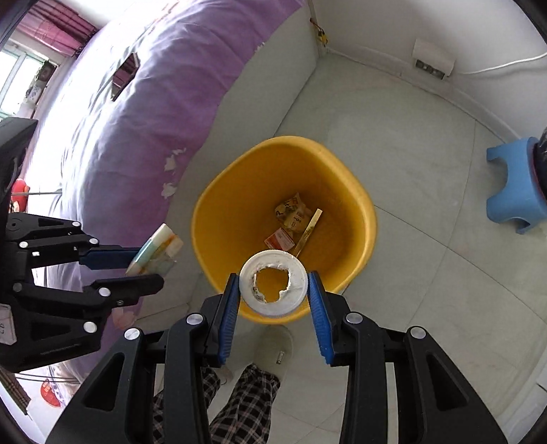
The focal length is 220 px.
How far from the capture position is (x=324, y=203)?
0.427 m

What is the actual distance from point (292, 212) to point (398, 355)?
0.376 meters

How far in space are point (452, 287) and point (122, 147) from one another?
857mm

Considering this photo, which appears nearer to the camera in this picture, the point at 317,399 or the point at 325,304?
the point at 325,304

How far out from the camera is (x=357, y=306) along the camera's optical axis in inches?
21.85

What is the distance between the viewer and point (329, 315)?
0.257ft

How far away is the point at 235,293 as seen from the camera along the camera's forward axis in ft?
0.337

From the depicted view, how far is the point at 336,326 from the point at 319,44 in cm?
86.0

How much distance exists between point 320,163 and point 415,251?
0.465m

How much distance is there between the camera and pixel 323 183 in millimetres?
332

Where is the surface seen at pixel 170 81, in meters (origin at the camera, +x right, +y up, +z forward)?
(-0.151, 0.205, 0.243)

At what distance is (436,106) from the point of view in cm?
53.2

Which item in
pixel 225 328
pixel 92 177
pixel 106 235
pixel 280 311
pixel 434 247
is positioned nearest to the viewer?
pixel 225 328

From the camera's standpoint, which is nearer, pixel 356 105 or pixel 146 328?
pixel 146 328

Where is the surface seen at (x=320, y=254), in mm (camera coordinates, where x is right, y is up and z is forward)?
(100, -69, 448)

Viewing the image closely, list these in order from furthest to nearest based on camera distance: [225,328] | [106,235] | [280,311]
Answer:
1. [106,235]
2. [280,311]
3. [225,328]

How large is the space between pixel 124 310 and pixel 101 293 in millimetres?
328

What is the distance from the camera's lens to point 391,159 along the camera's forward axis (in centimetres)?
57.2

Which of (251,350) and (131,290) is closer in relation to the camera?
(131,290)

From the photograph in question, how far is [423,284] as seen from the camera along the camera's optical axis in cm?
50.7

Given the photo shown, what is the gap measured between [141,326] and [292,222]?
0.510m

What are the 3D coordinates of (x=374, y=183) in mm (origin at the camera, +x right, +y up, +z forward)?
(294, 113, 580)

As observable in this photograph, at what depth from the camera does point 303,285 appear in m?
0.112
